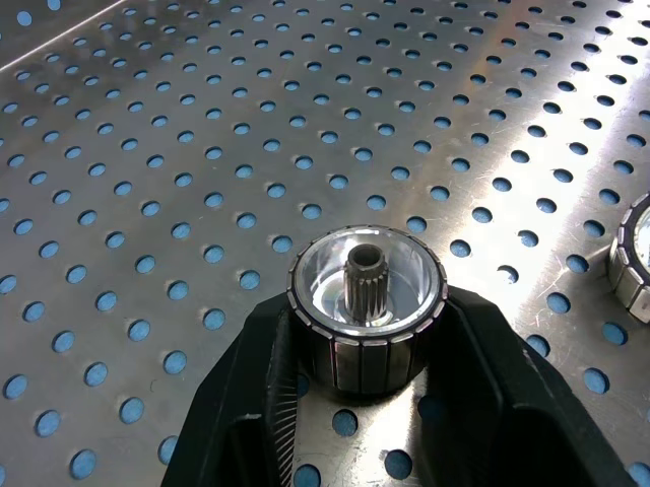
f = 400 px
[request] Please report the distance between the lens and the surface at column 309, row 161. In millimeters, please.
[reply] Around 149 mm.
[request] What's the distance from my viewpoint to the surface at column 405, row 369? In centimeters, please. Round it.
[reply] Somewhere near 9 cm.
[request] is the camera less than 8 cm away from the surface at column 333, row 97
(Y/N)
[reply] N
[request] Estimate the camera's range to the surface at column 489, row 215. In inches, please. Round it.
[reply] 5 in, roughly.
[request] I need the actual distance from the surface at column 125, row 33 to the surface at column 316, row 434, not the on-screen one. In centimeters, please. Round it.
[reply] That's roughly 21 cm.
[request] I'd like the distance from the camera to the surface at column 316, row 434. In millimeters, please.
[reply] It's about 94 mm away.
